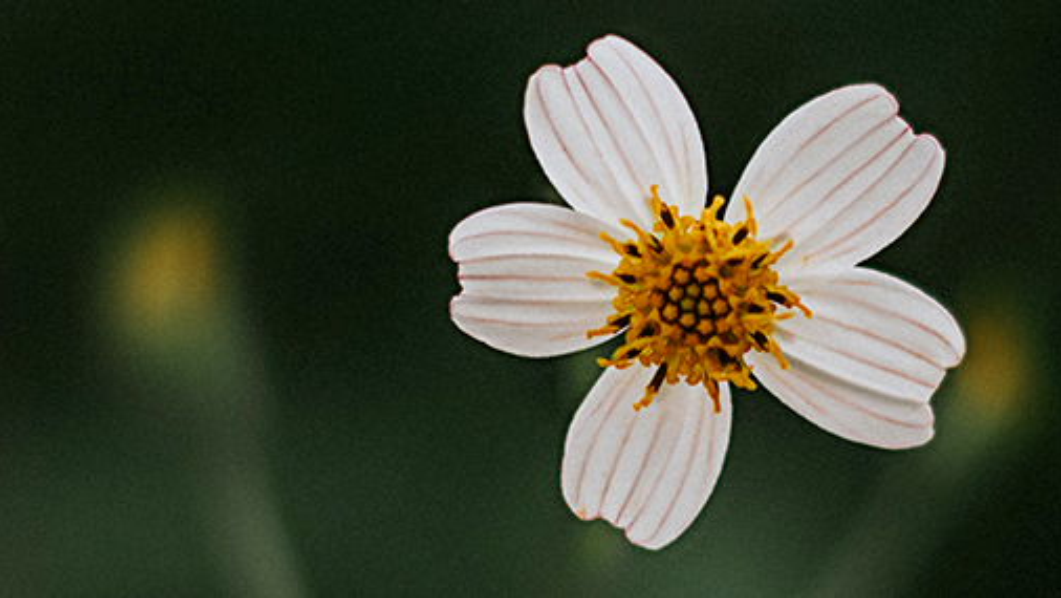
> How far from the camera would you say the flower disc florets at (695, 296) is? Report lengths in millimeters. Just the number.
103
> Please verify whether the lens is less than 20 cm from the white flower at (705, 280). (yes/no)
Yes
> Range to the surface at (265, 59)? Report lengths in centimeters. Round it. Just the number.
13
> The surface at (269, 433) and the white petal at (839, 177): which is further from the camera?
surface at (269, 433)
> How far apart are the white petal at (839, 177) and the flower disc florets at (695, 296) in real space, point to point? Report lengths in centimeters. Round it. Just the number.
1
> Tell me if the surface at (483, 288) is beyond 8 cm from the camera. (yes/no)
Yes
